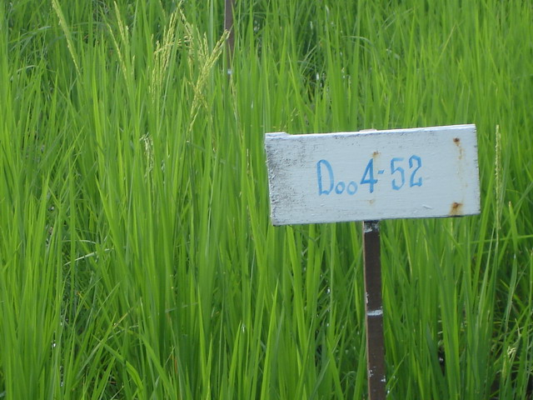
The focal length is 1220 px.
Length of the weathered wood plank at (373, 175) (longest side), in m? 0.23 meters.
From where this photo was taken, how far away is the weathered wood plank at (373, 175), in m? 1.37 meters.
